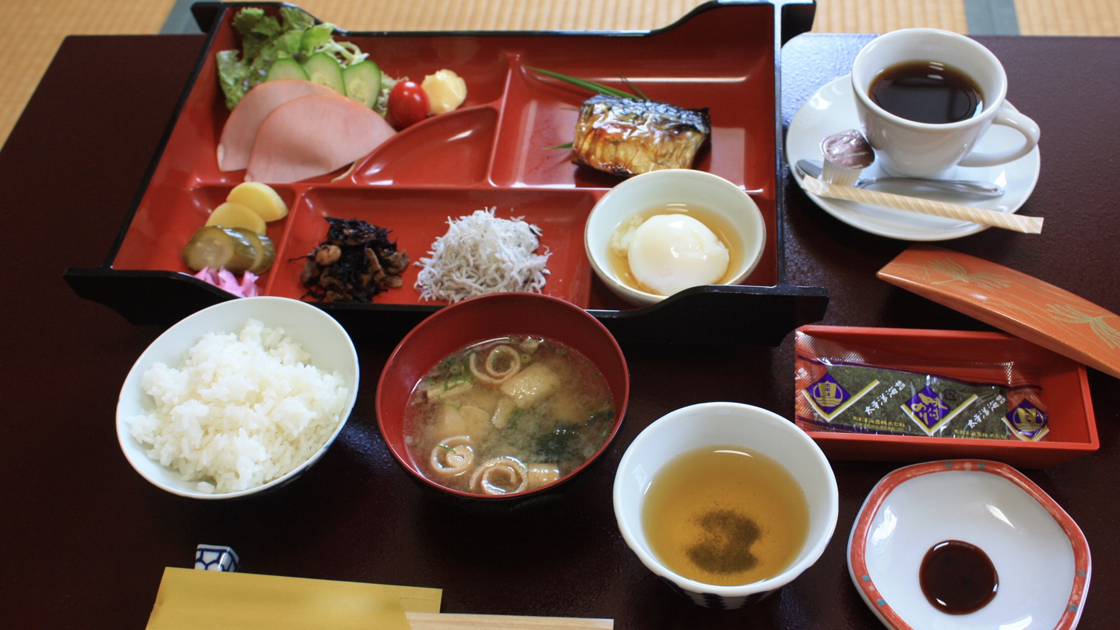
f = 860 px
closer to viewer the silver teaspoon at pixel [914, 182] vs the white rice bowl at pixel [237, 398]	white rice bowl
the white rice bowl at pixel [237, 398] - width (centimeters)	11
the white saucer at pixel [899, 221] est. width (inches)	5
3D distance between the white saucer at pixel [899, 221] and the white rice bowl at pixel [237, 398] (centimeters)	35
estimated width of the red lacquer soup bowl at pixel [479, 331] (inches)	5
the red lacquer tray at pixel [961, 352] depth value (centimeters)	42
